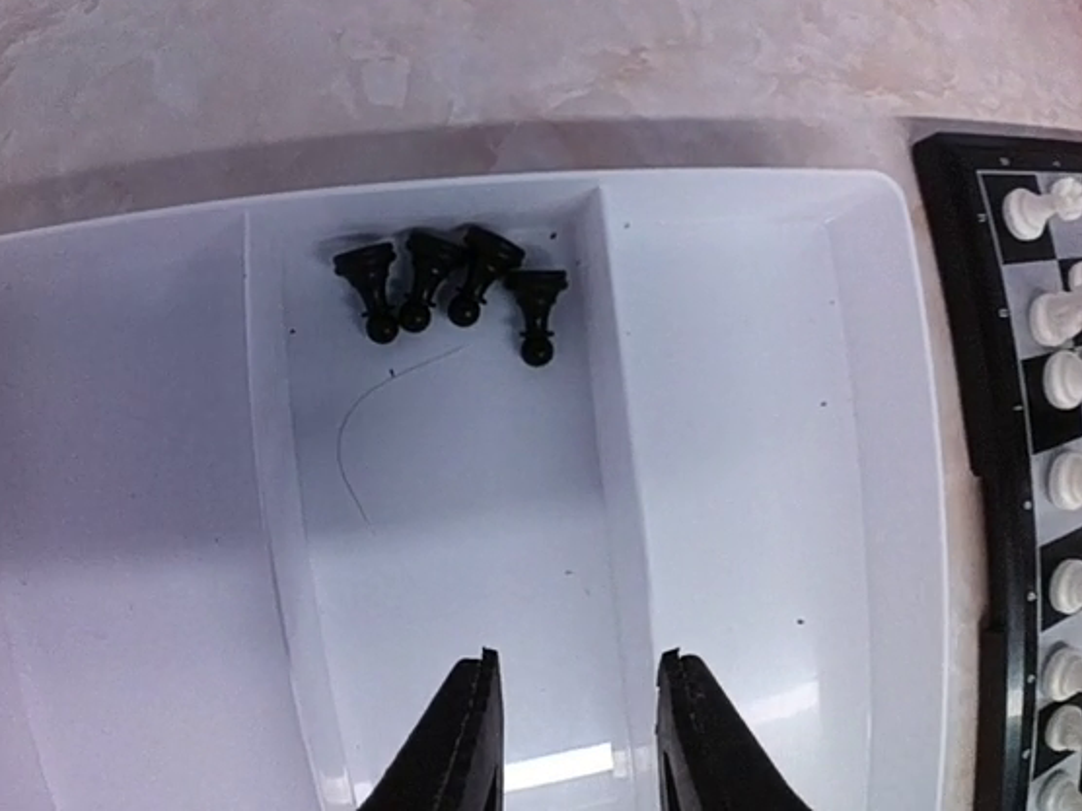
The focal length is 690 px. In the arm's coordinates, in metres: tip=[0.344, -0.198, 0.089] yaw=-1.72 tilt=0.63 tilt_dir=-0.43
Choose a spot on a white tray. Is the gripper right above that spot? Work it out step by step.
White tray: pixel (763, 461)
Going straight down, the gripper lands at: (518, 587)
Gap right in the picture: about 0.069 m
Gap up in the picture: about 0.031 m
Picture right, in the arm's axes = (cos(yaw), sin(yaw)) = (cos(-1.72), sin(-1.72)) = (-0.149, -0.989)
Picture up, in the arm's axes = (-sin(yaw), cos(yaw)) = (0.989, -0.149)
Move = gap right * picture right + gap up * picture up = 0.069 * (-0.149, -0.989) + 0.031 * (0.989, -0.149) = (0.020, -0.073) m
Goal = tip + move = (0.344, -0.198) + (0.020, -0.073) = (0.364, -0.271) m
Length of the move = sqrt(0.020^2 + (-0.073)^2) = 0.076 m
Lined up (within 0.02 m)? 0.076 >= 0.02, so no
